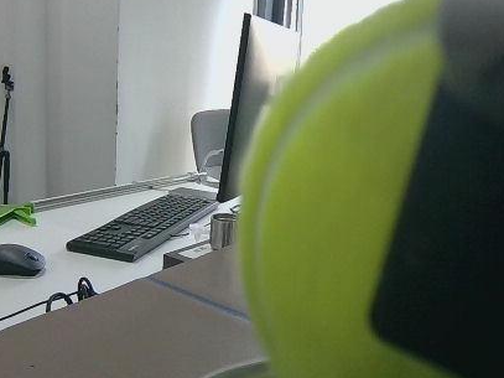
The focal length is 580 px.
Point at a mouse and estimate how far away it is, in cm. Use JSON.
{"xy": [5, 258], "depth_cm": 95.5}
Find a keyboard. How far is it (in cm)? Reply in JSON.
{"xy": [138, 232], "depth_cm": 116.4}
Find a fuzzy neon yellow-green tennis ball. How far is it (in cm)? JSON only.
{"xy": [327, 167], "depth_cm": 11.3}
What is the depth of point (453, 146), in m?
0.095
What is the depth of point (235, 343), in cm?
58.8
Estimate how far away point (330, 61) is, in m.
0.126
